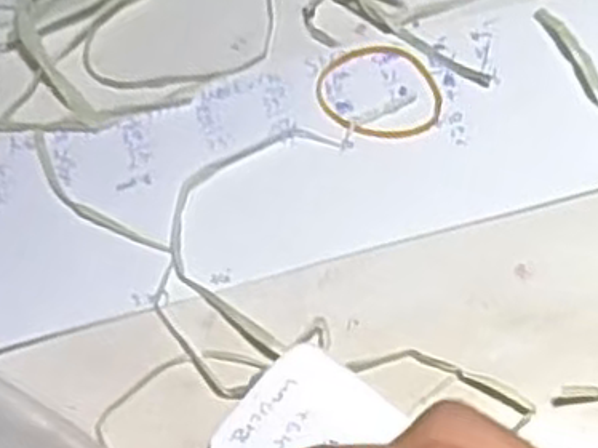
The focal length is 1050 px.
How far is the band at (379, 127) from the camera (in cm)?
39.4
